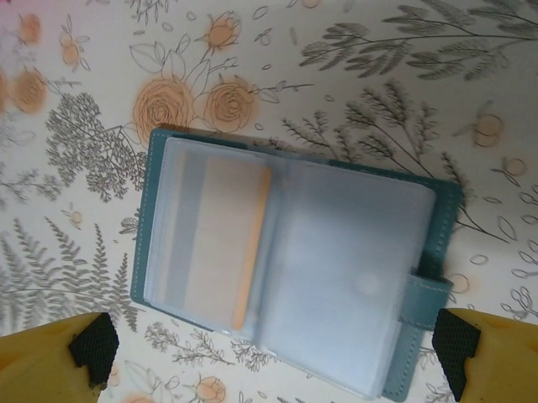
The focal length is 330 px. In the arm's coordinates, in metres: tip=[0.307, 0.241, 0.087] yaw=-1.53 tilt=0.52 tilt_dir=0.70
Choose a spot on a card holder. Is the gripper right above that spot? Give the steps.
Card holder: at (336, 252)
Where the gripper would land: (316, 275)
Gap right in the image ≈ 0.009 m
Gap up in the image ≈ 0.011 m
Image right, in the arm's axes = (cos(yaw), sin(yaw)) = (cos(-1.53), sin(-1.53)) = (0.041, -0.999)
Image up, in the arm's axes = (-sin(yaw), cos(yaw)) = (0.999, 0.041)
Move = gap right × image right + gap up × image up = 0.009 × (0.041, -0.999) + 0.011 × (0.999, 0.041) = (0.011, -0.009) m
Goal = tip + move = (0.307, 0.241) + (0.011, -0.009) = (0.318, 0.232) m
Distance to move = √(0.011² + (-0.009)²) = 0.014 m
Lined up (within 0.02 m)? 0.014 < 0.02, so yes
